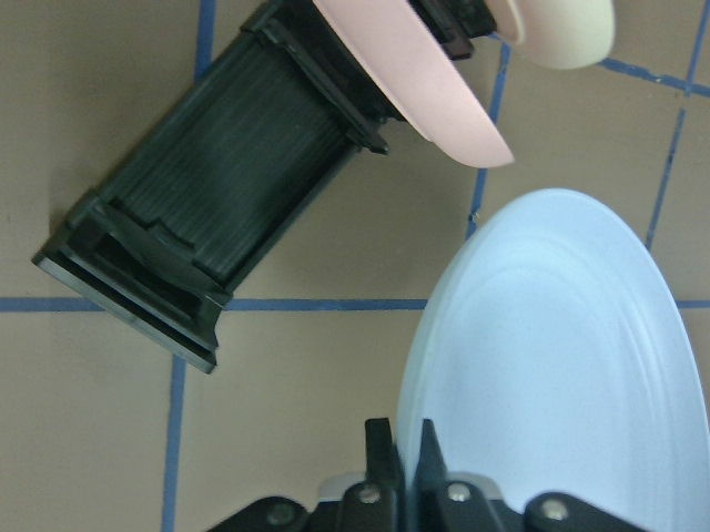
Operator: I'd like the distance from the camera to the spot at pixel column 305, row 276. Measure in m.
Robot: Approximately 0.403 m.
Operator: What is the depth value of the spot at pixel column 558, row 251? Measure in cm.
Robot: 20.8 cm.
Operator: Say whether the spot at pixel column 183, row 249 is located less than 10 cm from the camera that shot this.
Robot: Nope.
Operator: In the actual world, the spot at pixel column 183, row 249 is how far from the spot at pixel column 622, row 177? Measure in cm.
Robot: 43.4 cm or so.
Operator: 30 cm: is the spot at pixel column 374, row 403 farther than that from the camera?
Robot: Yep.
